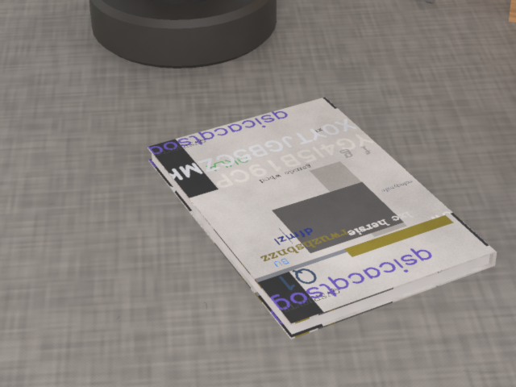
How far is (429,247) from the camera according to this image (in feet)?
1.991

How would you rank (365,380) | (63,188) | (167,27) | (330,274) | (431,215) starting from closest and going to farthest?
(365,380) < (330,274) < (431,215) < (63,188) < (167,27)

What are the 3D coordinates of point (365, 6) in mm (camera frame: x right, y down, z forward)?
(76, -132, 850)

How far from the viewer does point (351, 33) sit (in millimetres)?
817

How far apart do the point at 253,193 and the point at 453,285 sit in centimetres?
12.1

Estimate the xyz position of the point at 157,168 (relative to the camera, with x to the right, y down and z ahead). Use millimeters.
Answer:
(-57, -14, 683)

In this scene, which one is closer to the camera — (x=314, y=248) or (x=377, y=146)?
(x=314, y=248)

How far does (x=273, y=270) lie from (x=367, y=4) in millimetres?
320

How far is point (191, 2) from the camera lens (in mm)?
779

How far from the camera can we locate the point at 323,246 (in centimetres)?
60.8

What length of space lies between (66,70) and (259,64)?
0.412 feet

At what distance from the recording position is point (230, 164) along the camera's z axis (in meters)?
0.670

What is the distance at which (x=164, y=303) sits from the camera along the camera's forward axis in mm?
588

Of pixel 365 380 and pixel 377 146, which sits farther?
pixel 377 146

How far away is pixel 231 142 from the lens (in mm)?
689

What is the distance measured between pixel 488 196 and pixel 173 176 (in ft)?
0.569

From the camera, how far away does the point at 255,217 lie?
2.064 feet
